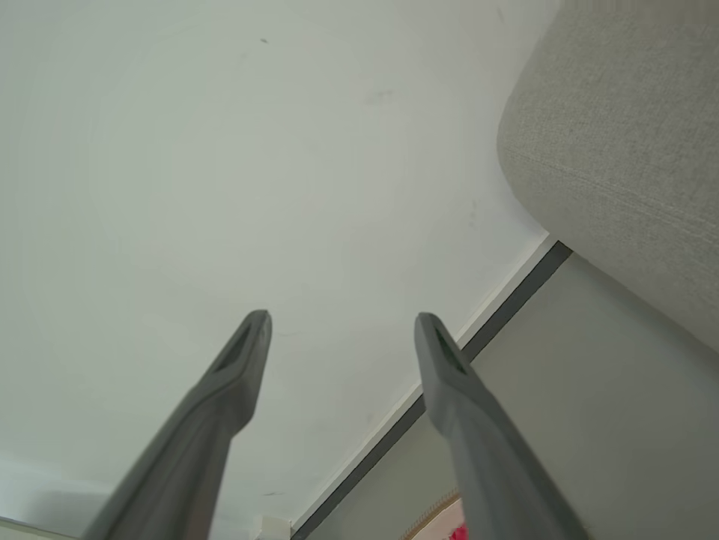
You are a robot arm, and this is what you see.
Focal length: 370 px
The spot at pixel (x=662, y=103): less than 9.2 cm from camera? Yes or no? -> No
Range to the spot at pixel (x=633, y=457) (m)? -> 0.438 m
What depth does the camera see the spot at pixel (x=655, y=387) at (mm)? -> 457 mm
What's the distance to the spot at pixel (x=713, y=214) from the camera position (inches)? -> 7.5 in
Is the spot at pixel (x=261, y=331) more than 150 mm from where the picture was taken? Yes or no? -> No
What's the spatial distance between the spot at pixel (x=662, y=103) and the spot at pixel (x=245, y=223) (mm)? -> 514 mm
